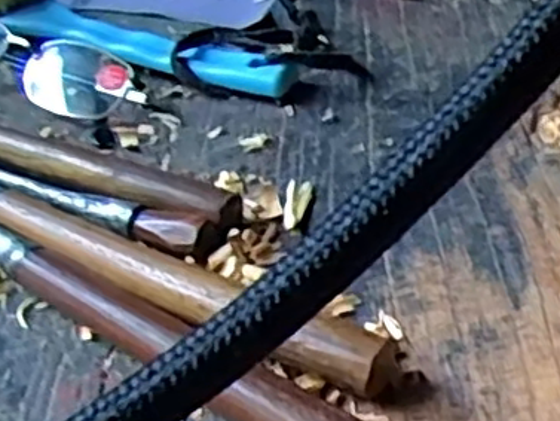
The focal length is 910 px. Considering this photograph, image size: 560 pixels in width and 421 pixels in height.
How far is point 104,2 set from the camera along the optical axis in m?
0.478

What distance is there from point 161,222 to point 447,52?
0.577ft

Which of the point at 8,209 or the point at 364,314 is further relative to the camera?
the point at 8,209

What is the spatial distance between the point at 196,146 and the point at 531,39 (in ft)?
0.548

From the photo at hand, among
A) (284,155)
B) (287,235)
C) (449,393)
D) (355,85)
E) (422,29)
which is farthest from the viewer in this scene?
(422,29)

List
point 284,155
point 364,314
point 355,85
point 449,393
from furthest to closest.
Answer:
point 355,85
point 284,155
point 364,314
point 449,393

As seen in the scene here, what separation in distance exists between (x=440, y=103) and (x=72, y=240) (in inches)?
6.65

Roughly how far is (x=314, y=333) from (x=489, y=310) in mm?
63

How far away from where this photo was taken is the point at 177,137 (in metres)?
0.381

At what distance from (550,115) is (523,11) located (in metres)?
0.094

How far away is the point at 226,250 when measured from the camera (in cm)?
30.7

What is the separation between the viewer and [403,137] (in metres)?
0.367

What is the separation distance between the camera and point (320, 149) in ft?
1.198

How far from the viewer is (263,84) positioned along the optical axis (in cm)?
39.0

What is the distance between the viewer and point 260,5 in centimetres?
45.7

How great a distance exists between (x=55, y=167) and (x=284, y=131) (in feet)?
0.305

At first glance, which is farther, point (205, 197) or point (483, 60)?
point (483, 60)

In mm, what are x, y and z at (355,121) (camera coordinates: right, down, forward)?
(32, -37, 378)

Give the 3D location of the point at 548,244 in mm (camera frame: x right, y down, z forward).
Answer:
(92, 12, 308)

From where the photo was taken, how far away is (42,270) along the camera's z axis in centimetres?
29.9

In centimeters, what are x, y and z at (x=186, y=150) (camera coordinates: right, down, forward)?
(-3.8, -2.4, 37.2)

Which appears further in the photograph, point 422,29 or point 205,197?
point 422,29

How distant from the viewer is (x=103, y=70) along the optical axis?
40.1 cm
